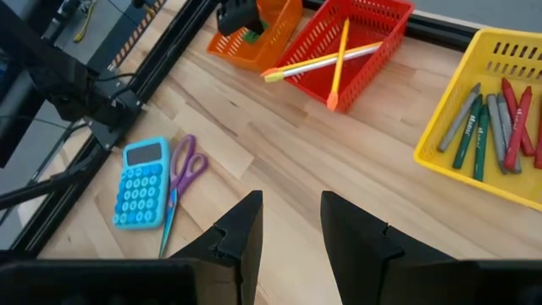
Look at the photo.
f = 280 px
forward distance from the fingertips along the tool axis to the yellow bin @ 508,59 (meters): 0.200
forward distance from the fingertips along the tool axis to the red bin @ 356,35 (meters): 0.334
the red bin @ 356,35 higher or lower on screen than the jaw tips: higher
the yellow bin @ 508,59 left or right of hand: right
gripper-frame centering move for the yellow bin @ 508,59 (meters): right 0.235, up 0.048
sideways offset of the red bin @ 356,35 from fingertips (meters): right 0.115
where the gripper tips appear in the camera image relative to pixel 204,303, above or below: above
